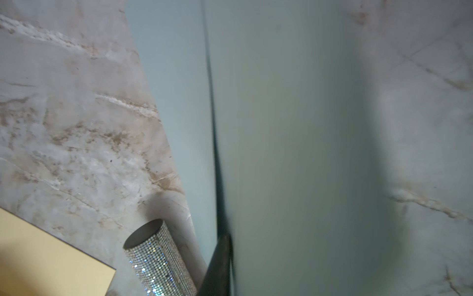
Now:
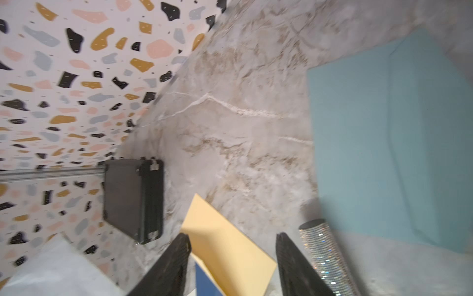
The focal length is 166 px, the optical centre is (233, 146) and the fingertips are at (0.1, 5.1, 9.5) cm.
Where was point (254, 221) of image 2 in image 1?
[77, 225]
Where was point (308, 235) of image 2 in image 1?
[136, 254]
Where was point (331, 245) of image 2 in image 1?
[166, 258]
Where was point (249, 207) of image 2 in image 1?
[66, 206]
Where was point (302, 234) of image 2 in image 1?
[129, 254]
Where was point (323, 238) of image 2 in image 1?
[156, 253]
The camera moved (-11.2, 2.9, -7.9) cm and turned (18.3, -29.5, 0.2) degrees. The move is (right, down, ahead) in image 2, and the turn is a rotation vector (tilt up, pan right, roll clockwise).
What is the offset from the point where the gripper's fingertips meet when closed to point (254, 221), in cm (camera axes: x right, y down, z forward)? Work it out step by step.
Match in image 1: (77, 225)
Lens distortion: small
Corrected for the turn = (77, 225) rotated by (-18.3, 29.5, -0.2) degrees = (179, 268)
Shift in x = 179 - 254 = -75 px
Pixels from centre = 179 - 233 = -54 px
Depth = (focal length * move right - pixels from centre * move ahead) / shift = (166 * (-11.2) - (-54) * (-7.9)) / (-75) = (-1859.2 - 426.6) / (-75) = -2285.8 / (-75) = 30.5 cm
Right of the camera: about 4.0 cm
Down from the camera: about 12.8 cm
From the fingertips = (right, down, depth) - fingertips = (4.0, 12.8, 30.5) - (0.1, 5.1, 9.5) = (3.9, 7.7, 21.0) cm
Between the fingers? no
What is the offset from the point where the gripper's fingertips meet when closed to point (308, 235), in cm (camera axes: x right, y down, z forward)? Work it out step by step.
Match in image 1: (136, 254)
Lens distortion: small
Corrected for the turn = (136, 254) rotated by (-18.3, 29.5, -0.2) degrees = (219, 323)
Shift in x = 219 - 308 = -89 px
Pixels from centre = 219 - 233 = -14 px
Depth = (focal length * move right - pixels from centre * move ahead) / shift = (166 * (-11.2) - (-14) * (-7.9)) / (-89) = (-1859.2 - 110.6) / (-89) = -1969.8 / (-89) = 22.1 cm
Right of the camera: about 10.1 cm
Down from the camera: about 11.0 cm
From the fingertips = (right, down, depth) - fingertips = (10.1, 11.0, 22.1) - (0.1, 5.1, 9.5) = (10.0, 5.9, 12.6) cm
Between the fingers? no
